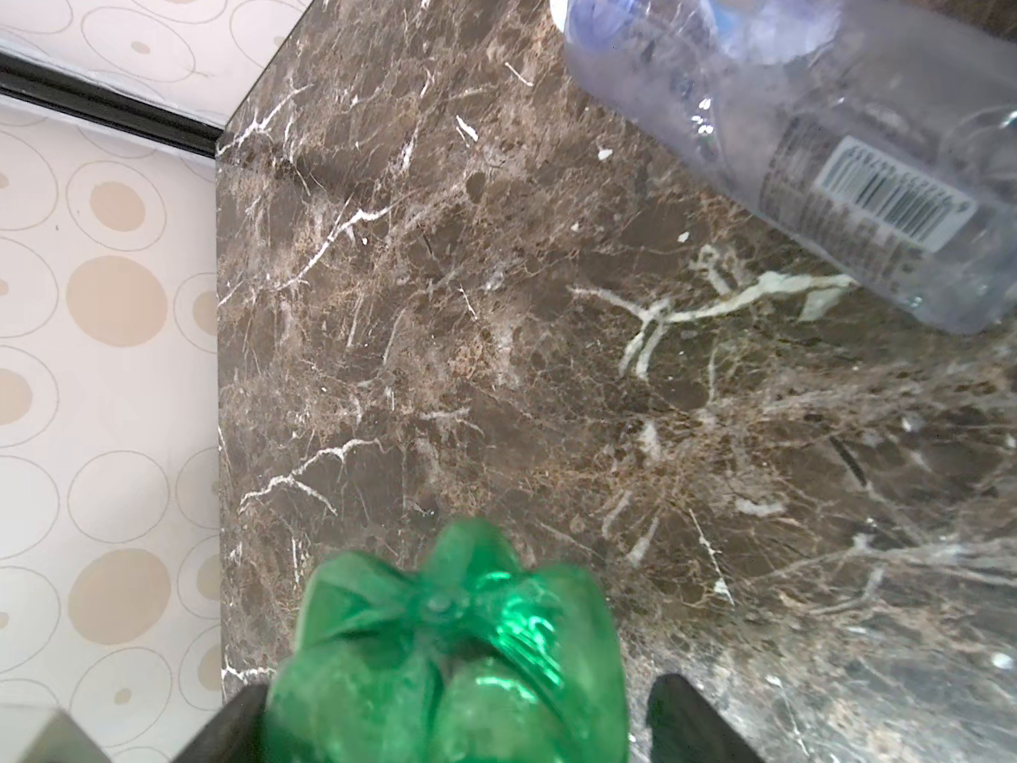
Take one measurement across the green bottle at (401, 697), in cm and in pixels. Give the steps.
Physical size ≈ 5.8 cm
Opposite edges: (269, 697), (625, 697)
Apparent size = 625 - 269 = 356 px
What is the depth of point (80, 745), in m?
0.106
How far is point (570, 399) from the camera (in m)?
0.246
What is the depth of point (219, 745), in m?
0.077
